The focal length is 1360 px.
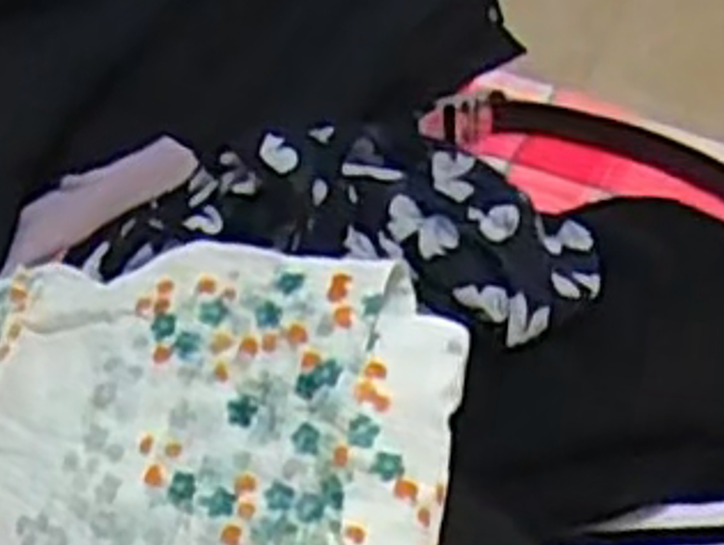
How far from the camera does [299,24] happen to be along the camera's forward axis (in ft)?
3.755

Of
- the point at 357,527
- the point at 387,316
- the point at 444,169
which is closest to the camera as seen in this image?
the point at 357,527

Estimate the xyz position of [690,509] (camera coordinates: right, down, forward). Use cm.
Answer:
(14.4, 10.4, 61.6)

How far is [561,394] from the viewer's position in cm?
63.4

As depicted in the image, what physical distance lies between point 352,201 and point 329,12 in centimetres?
52.1

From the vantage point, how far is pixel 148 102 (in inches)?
42.54

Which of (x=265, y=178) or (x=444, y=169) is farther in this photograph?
(x=444, y=169)

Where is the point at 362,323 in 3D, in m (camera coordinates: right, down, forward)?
(0.000, 0.021, 0.572)

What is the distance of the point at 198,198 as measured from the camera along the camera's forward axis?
662 millimetres

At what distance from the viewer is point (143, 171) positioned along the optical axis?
904 mm

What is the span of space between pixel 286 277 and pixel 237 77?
0.592 meters

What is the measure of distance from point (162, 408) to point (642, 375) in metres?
0.232

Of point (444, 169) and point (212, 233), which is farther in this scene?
point (444, 169)

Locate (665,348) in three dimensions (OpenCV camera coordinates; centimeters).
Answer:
(14.5, 3.6, 66.6)

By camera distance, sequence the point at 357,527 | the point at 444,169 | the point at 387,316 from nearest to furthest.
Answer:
the point at 357,527, the point at 387,316, the point at 444,169

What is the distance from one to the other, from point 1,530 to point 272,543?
125 millimetres

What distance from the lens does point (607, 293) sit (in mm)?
691

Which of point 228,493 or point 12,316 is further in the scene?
point 12,316

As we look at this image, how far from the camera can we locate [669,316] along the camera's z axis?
0.680 metres

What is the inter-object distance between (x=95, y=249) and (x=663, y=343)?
289mm

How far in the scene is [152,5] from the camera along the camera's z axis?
1.093m

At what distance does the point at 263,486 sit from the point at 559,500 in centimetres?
13.8

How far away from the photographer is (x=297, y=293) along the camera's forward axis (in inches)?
22.80
